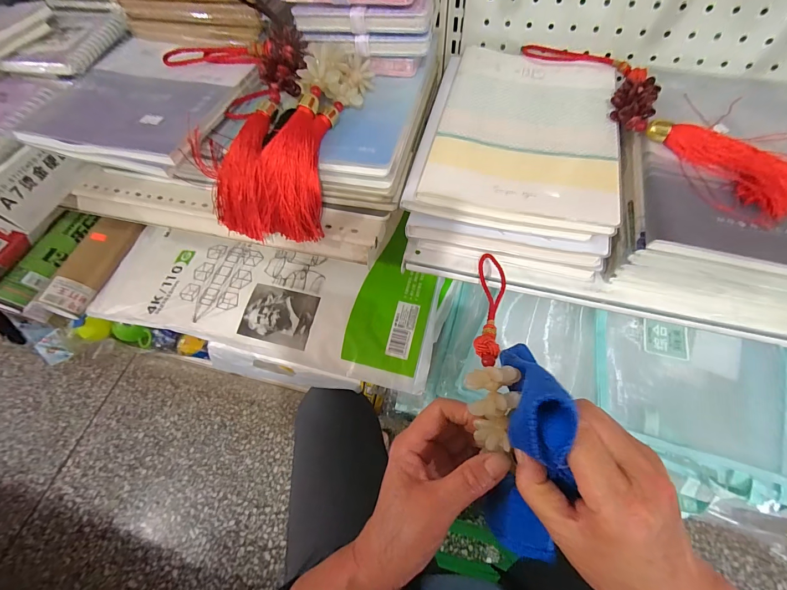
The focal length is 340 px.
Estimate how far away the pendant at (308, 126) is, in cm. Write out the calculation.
Edge pixels: (339, 45), (279, 235)
Real span ≈ 20.1 cm
Span in pixels = √((339 − 279)² + (235 − 45)²) = 199 px
Depth = focal length × real span / span in pixels = 340 × 20.1 / 199 = 34.3 cm
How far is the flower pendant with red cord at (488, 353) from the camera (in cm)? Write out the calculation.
Edge pixels: (497, 260), (487, 452)
Real span ≈ 15.5 cm
Span in pixels = √((497 − 487)² + (452 − 260)²) = 192 px
Depth = focal length × real span / span in pixels = 340 × 15.5 / 192 = 27.4 cm
